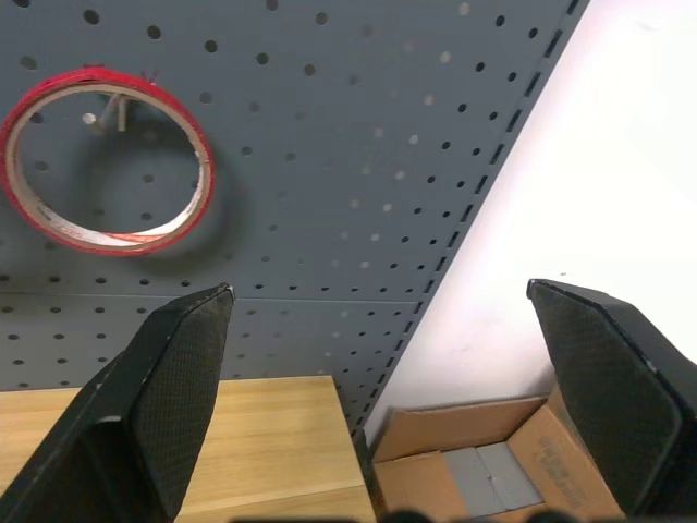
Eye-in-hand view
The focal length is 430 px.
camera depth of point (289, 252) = 276 mm
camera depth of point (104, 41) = 173 mm
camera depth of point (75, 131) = 189 mm
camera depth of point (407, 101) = 217 mm
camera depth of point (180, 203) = 225 mm
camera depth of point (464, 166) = 257 mm
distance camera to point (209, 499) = 271 mm
